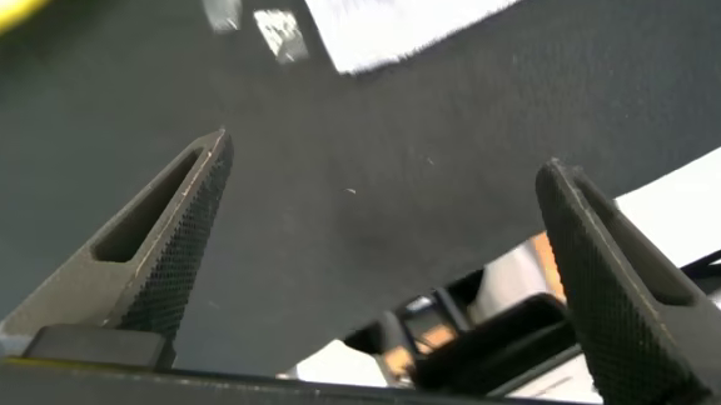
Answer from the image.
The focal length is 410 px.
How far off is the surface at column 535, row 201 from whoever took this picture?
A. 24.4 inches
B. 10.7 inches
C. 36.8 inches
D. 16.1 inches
B.
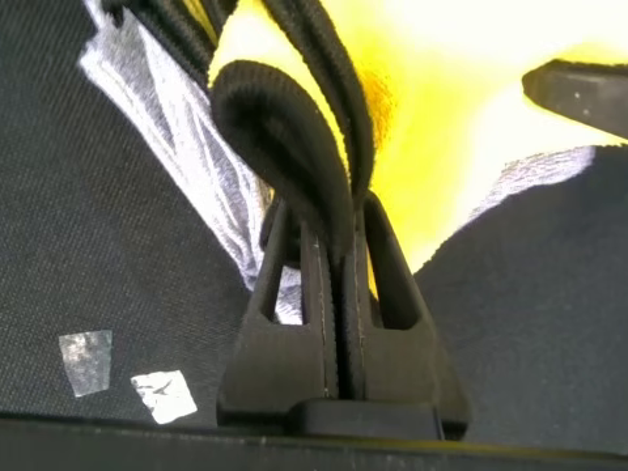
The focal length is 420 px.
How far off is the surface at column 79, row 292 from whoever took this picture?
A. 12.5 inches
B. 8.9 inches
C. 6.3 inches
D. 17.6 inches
C.
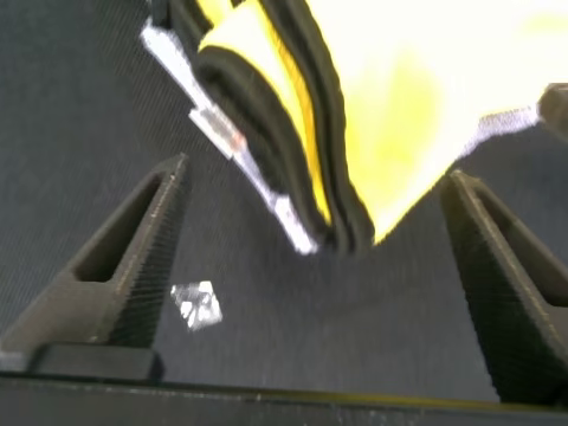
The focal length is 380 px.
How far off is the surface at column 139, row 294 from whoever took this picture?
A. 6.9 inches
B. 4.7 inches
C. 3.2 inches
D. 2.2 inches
C.
